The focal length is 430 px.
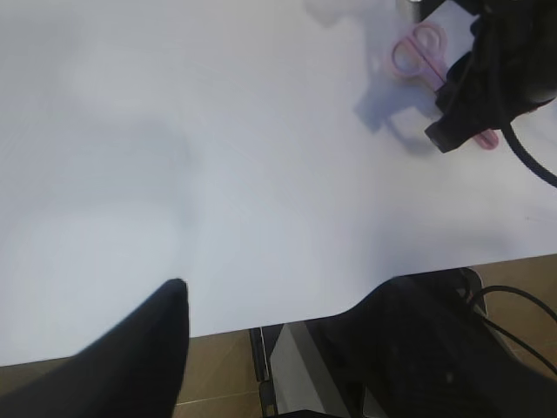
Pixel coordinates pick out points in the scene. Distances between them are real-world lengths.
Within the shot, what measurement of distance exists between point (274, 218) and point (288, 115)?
0.085m

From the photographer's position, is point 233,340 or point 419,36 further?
point 233,340

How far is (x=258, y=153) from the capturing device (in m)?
0.350

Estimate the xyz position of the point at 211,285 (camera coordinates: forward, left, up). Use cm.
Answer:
(34.6, 5.4, -7.2)

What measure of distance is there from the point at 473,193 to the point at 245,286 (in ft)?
0.681

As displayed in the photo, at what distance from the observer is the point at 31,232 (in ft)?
1.094

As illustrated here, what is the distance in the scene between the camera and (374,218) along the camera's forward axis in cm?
35.8

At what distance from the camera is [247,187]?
34.9 centimetres

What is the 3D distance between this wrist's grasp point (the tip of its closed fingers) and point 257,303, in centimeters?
23.7

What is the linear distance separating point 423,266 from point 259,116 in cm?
18.5

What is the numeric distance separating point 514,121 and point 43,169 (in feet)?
1.273

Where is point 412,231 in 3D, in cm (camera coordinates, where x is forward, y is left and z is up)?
(36.1, -11.2, -3.0)

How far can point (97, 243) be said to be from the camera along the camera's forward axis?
1.110 ft

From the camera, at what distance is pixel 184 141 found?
34.4 centimetres

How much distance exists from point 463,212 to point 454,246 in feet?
0.095

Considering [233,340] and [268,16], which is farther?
[233,340]

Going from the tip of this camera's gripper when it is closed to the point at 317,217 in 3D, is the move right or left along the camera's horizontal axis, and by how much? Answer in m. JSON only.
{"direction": "right", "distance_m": 0.030}

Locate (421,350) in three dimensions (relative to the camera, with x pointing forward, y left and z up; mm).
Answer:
(92, -31, -33)

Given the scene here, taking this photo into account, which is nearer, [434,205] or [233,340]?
[434,205]

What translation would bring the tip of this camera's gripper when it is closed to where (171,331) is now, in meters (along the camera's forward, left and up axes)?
(-0.017, 0.028, -0.001)

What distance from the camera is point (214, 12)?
1.137 feet

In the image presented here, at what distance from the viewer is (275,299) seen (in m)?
0.351

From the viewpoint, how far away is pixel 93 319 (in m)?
0.338

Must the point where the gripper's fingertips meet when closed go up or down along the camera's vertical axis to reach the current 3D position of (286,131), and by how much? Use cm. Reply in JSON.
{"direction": "up", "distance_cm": 8.5}

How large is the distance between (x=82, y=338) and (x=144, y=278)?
0.066m
